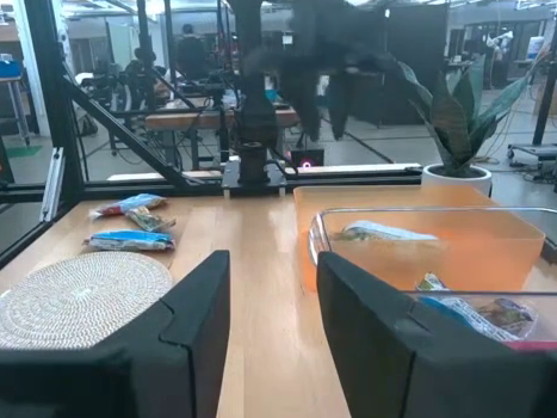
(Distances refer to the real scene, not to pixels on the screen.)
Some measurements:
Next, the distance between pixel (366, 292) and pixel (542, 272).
Roughly 0.502 m

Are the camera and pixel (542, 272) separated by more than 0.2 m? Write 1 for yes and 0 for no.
1

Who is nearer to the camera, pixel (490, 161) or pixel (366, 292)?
Pixel (366, 292)

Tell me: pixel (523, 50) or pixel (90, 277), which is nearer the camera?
Pixel (90, 277)

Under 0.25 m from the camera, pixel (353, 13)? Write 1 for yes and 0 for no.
0

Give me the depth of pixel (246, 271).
Roughly 0.477 m

